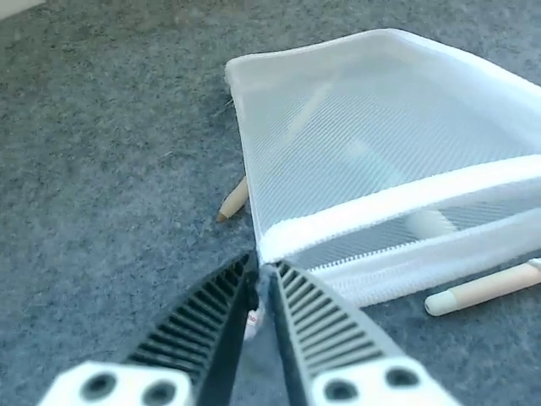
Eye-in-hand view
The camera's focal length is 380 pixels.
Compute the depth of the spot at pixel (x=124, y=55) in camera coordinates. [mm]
320mm
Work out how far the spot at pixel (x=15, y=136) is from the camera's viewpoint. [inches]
11.5in
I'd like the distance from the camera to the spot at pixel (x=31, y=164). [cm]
27.8cm
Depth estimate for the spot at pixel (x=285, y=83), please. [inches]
10.6in
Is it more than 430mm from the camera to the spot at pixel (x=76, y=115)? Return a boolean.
false
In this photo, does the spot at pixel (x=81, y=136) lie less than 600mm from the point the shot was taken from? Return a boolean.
true
